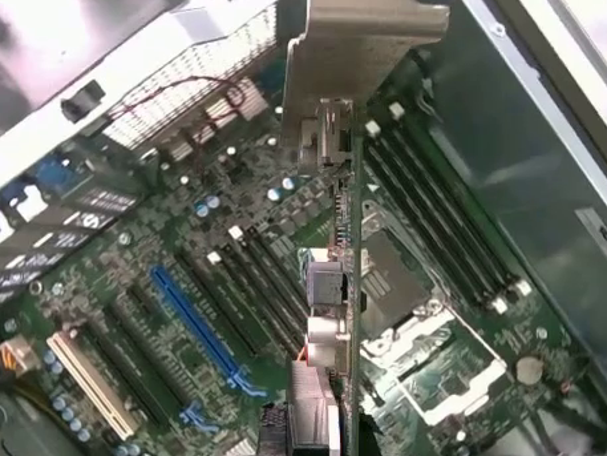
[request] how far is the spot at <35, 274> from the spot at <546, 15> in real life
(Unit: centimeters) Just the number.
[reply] 40.7
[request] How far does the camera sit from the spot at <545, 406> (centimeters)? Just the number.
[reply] 37.2
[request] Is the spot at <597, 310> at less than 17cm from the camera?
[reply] No.
